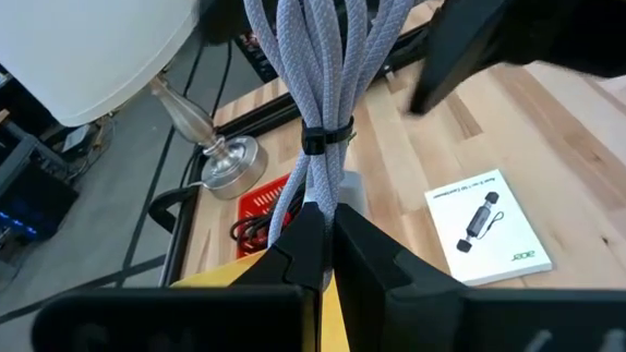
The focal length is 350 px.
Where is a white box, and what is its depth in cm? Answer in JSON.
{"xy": [493, 257], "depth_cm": 33.3}
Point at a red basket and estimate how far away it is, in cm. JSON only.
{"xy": [255, 203], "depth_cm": 52.4}
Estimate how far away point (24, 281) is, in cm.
272.7
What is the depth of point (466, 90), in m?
0.51
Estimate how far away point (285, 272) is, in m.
0.06
